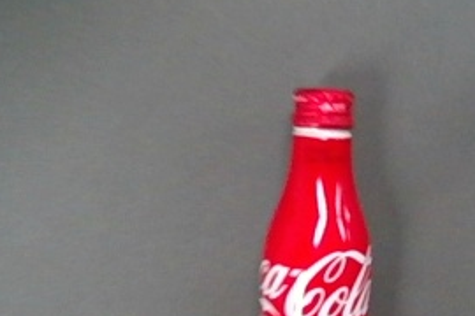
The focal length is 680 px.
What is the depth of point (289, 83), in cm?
34.0
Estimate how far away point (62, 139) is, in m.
0.343
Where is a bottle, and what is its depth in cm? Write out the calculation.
Pixel: (317, 244)
Edges: (260, 286), (369, 289)
Span in pixels = sqrt((369 - 260)^2 + (289 - 286)^2) = 109 px
Actual span ≈ 4.8 cm
Depth = focal length * actual span / span in pixels = 680 * 4.8 / 109 = 29.9 cm
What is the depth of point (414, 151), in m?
0.348
